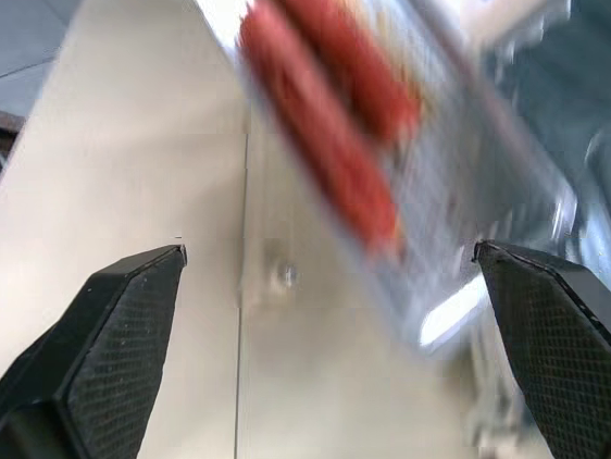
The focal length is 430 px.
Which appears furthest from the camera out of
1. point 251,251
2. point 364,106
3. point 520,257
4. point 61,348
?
point 251,251

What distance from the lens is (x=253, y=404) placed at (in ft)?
0.622

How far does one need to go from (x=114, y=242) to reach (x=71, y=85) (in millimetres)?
90

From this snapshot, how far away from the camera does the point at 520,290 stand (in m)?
0.083

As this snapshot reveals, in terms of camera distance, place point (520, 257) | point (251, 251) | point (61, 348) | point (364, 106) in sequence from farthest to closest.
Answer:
point (251, 251), point (364, 106), point (520, 257), point (61, 348)

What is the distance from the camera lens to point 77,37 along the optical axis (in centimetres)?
22.8

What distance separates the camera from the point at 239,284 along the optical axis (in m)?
0.210

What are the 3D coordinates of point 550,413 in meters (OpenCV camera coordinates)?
(0.043, 0.032, 0.073)

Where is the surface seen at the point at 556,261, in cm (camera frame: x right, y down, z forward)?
(4.7, 0.6, 7.8)

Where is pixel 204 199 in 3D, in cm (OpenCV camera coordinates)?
(-5.3, -1.6, 22.4)

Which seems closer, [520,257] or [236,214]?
[520,257]

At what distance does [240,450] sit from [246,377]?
0.096 feet

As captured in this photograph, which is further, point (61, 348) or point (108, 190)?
point (108, 190)

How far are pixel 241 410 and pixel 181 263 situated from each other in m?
0.109

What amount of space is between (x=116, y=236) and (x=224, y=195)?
59mm

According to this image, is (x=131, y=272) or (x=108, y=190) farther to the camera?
(x=108, y=190)

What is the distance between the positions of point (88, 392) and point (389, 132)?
0.124 metres

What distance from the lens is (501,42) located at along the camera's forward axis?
0.861ft

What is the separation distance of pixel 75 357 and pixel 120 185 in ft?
0.542

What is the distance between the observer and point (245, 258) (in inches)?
8.57

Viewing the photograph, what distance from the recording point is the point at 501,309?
0.093 meters

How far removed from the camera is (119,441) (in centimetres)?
6.8

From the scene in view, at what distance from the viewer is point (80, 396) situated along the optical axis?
2.29 inches
